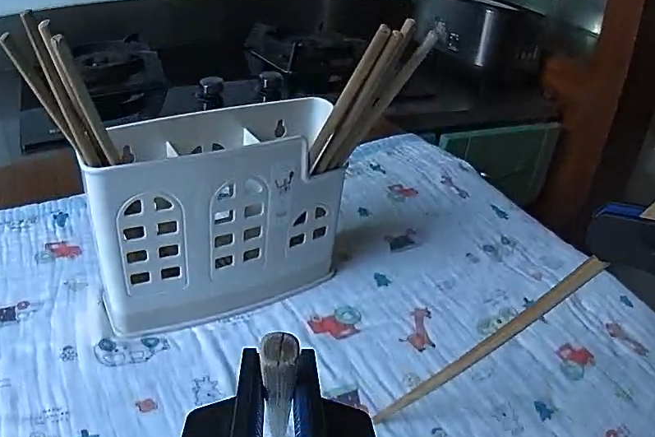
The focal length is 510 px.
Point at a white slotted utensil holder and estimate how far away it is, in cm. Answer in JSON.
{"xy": [217, 222], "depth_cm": 34.3}
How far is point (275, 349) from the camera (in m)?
0.11
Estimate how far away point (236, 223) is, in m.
0.35
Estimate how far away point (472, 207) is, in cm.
56.2
